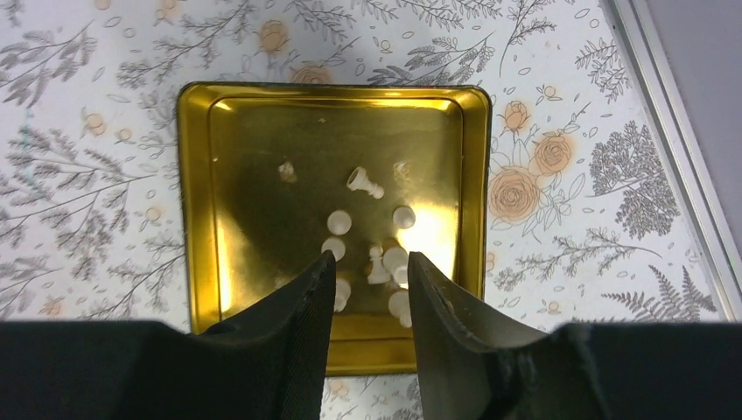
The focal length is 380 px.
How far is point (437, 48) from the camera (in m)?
0.254
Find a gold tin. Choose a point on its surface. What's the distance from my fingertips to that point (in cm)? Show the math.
Where the fingertips would meet: at (372, 261), depth: about 14.9 cm
Gold tin: at (258, 130), depth: about 24.8 cm
Forward = object depth - fingertip depth = 24.8 - 14.9 = 9.9 cm
Right of the fingertips: about -7.5 cm
Down from the fingertips: about -7.3 cm
Straight-line distance = sqrt(forward^2 + right^2 + down^2) = sqrt(9.9^2 + (-7.5)^2 + (-7.3)^2) = 14.4 cm
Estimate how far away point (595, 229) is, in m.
0.281
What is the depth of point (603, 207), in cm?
27.9
